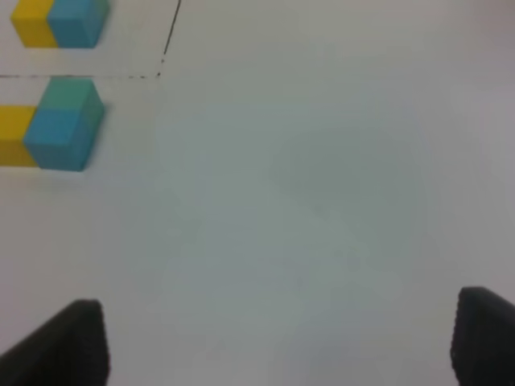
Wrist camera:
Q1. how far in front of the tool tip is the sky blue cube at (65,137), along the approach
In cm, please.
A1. The sky blue cube at (65,137): 31.1 cm.

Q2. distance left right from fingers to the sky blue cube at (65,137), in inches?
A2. Probably 6.2 in to the left.

